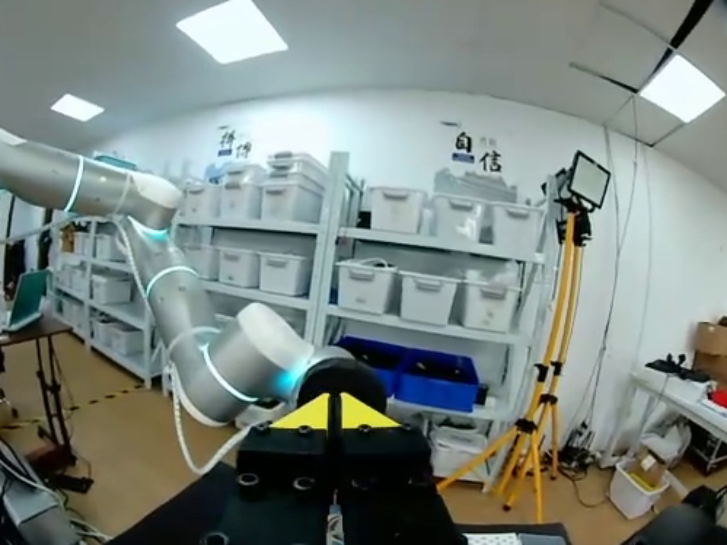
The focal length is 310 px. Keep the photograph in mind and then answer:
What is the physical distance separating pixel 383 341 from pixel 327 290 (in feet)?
2.27

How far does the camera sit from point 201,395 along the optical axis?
31.8 centimetres

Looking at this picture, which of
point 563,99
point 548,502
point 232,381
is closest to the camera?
point 232,381

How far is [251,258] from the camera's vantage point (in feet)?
5.84

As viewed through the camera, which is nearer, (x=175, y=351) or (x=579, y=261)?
(x=175, y=351)

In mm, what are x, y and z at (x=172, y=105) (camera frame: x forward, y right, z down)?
(2400, -1934, -1781)

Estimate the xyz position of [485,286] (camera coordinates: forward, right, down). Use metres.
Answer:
(1.372, 0.579, 0.061)

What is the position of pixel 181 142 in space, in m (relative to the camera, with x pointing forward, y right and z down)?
(2.561, -1.841, -1.378)

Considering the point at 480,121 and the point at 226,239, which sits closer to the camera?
the point at 480,121

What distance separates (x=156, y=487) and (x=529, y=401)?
196.1cm

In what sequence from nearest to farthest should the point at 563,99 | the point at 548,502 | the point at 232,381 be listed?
the point at 232,381 < the point at 548,502 < the point at 563,99

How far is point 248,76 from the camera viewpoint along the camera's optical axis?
203.7cm

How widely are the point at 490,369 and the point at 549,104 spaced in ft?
6.67

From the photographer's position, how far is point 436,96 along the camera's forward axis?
6.708 ft

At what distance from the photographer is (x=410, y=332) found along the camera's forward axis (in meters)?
2.06

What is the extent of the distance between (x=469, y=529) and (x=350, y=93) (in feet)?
8.62

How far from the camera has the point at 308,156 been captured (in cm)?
171.4

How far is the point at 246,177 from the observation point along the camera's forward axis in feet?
5.74

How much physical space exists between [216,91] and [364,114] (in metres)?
1.42

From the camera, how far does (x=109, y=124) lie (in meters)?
2.56

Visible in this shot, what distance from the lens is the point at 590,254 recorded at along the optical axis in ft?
5.78

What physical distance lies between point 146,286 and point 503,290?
1387 mm

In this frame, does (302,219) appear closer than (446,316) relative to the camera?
No
